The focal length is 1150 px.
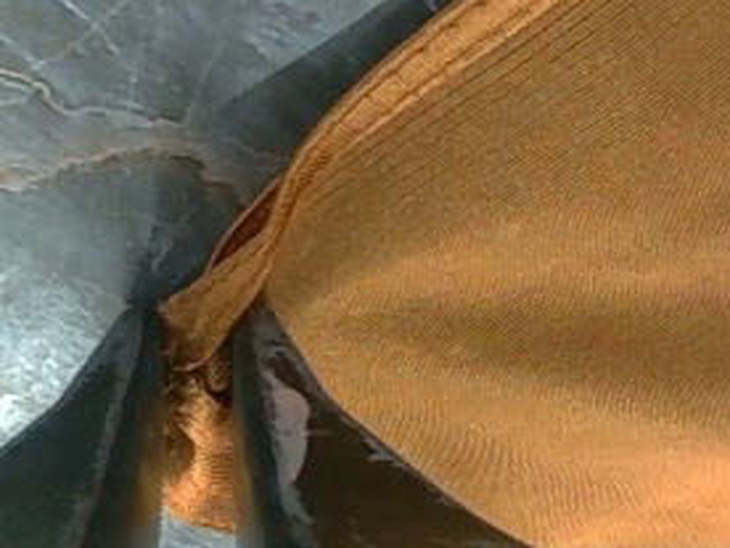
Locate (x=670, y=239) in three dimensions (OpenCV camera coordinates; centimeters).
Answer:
(3.9, -0.5, 15.5)

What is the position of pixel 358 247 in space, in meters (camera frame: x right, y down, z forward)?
(-0.001, -0.003, 0.146)

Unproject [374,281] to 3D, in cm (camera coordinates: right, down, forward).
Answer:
(0.1, 0.1, 15.1)

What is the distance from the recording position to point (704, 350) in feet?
0.561

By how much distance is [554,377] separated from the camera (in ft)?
0.561

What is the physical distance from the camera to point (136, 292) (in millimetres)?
144

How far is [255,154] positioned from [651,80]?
46mm

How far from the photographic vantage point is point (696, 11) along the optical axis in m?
0.130

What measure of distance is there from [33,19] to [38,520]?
2.24 inches

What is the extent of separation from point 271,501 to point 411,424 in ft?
0.285

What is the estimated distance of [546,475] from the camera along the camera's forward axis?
7.34 inches

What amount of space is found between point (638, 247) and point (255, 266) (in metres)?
0.051

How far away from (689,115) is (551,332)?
38 millimetres

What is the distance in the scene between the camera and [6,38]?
0.115 metres

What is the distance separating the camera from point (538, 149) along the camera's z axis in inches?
5.51

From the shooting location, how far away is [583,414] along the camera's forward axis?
0.178 meters

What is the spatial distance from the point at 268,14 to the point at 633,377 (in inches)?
3.31

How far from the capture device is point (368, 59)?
0.412 feet
